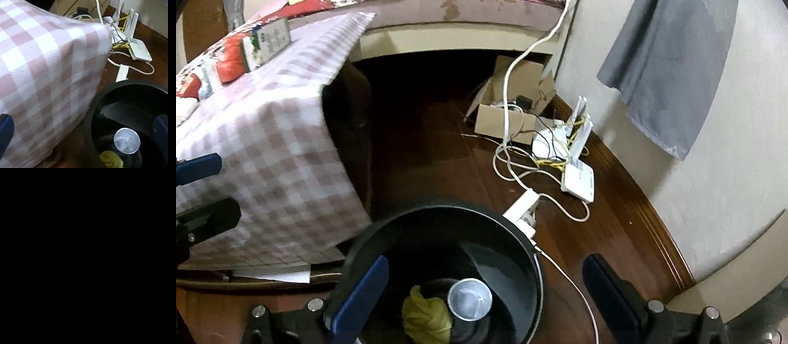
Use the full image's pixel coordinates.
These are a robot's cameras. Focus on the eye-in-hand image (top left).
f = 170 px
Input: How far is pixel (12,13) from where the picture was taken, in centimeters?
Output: 15.1 cm
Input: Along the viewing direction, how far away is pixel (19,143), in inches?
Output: 6.8 in
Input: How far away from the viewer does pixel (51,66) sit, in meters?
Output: 0.136 m
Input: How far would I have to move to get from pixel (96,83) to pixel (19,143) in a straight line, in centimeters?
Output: 11.9 cm
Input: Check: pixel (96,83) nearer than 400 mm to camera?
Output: yep
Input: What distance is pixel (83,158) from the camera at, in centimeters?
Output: 48.5 cm
